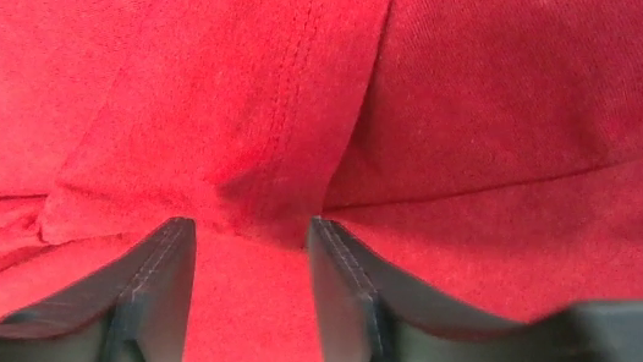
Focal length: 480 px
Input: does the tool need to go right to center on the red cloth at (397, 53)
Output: Yes
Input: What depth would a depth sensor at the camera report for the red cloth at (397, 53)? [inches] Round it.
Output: 5 in
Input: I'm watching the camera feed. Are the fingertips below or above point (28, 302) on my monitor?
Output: Above
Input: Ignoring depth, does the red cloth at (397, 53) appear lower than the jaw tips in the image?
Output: No
